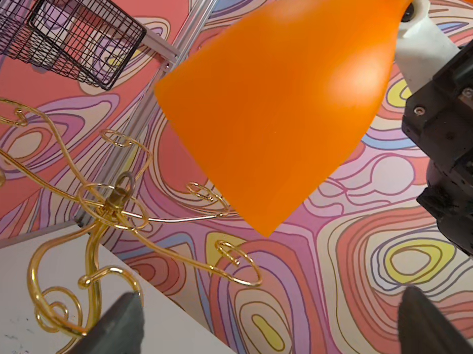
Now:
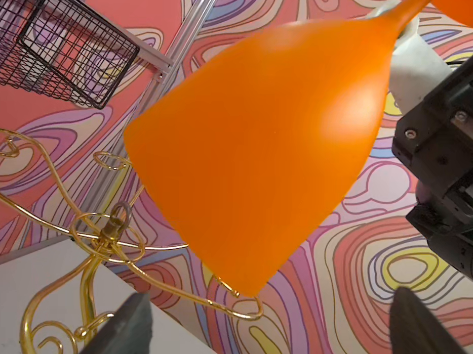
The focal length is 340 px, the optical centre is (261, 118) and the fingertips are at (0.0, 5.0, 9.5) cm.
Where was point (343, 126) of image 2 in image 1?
[350, 89]
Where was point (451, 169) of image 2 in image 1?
[459, 144]
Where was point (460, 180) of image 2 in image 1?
[467, 154]
